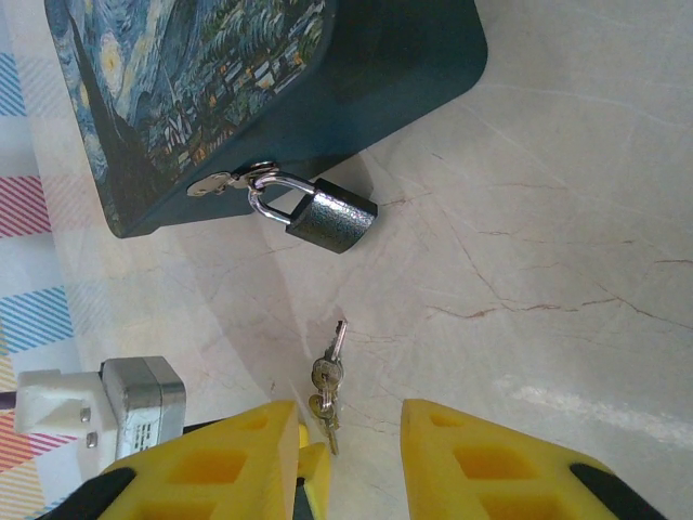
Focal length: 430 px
Which way, up or down in the image, would the padlock at (330, 217) have to slide to end up at the key at (326, 414)?
(A) up (B) down
(B) down
would the gripper's fingertips end up short of the padlock at (330, 217) after going 20 cm forward?
(A) Yes (B) No
(B) No
Which sideways direction should the gripper take to stay clear of the key at (326, 414)?
(A) left (B) right
(B) right
